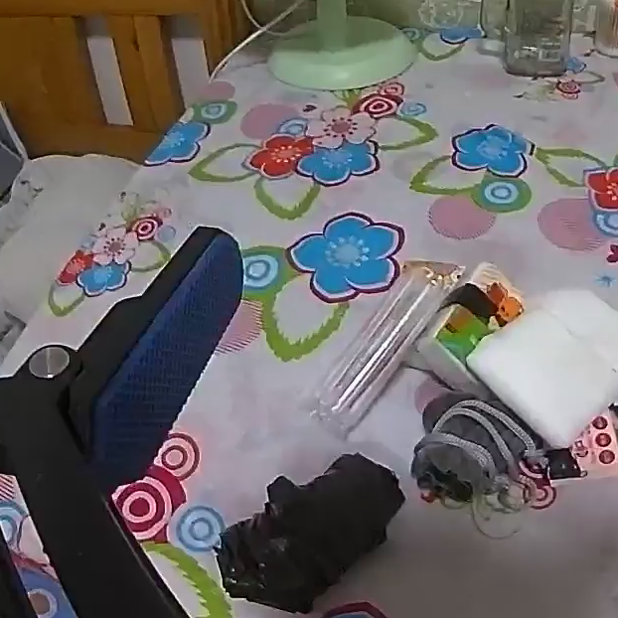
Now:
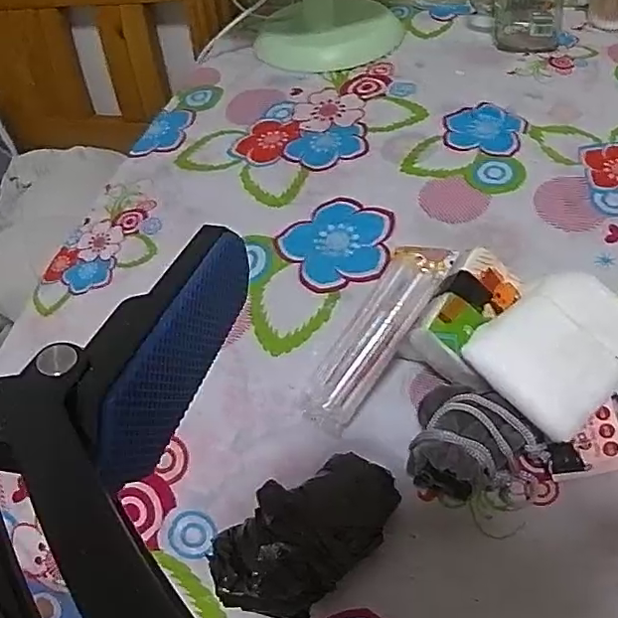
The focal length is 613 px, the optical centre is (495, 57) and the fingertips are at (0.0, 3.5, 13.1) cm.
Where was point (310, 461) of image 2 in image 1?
[318, 460]
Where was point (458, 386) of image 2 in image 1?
[462, 392]
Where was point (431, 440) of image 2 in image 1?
[435, 443]
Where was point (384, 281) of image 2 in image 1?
[392, 293]
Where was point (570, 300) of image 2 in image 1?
[571, 314]
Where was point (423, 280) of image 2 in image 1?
[431, 292]
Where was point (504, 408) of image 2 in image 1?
[506, 415]
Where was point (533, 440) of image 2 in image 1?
[532, 446]
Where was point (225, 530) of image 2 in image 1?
[233, 524]
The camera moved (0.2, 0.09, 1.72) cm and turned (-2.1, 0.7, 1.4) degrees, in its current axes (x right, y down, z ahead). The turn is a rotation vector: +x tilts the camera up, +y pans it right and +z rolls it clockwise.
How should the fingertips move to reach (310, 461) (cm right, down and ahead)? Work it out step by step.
In image 1: (318, 460)
Lens distortion: too large to triangulate
Estimated depth ≈ 25.1 cm
Right of the camera ≈ -9.4 cm
Down from the camera ≈ 20.5 cm
Offset = (right, down, depth) − fingertips = (-9.4, 20.5, 25.1) − (0.0, 3.5, 13.1) = (-9.4, 17.0, 12.0) cm
Would closing now pinch that exact spot? no
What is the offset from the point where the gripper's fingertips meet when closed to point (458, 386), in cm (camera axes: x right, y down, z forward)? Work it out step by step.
In image 1: (462, 392)
Lens distortion: too large to triangulate
Estimated depth ≈ 26.8 cm
Right of the camera ≈ -1.8 cm
Down from the camera ≈ 16.0 cm
Offset = (right, down, depth) − fingertips = (-1.8, 16.0, 26.8) − (0.0, 3.5, 13.1) = (-1.8, 12.5, 13.7) cm
Would closing now pinch that exact spot? no
